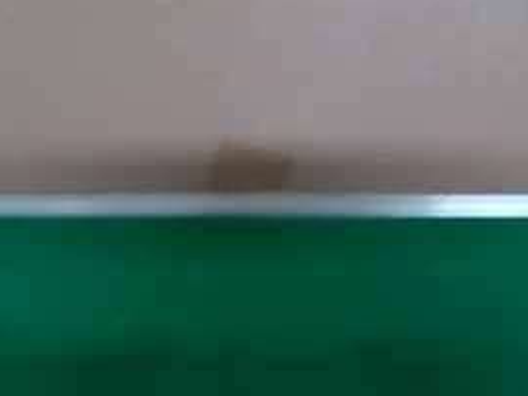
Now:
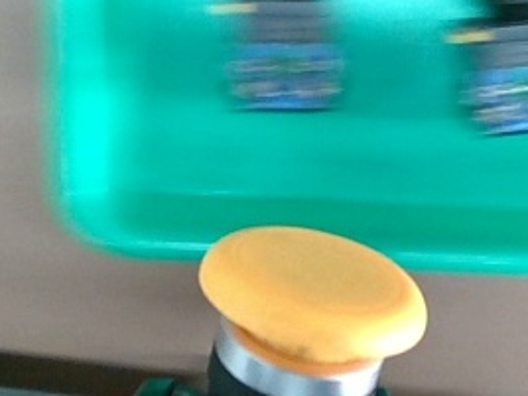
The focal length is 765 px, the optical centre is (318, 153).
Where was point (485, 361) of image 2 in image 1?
out of view
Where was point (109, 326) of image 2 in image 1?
out of view
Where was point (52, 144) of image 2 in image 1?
out of view
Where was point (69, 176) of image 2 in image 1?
out of view
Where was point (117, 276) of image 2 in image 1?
out of view
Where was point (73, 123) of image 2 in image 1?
out of view
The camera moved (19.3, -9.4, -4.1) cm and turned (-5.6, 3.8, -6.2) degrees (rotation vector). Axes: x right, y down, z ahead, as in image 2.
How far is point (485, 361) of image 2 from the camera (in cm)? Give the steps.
Match in image 1: out of view, so can't triangulate
Depth by eye: about 32.8 cm
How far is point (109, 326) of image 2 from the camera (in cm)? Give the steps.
Match in image 1: out of view, so can't triangulate
Depth by eye: about 32.6 cm
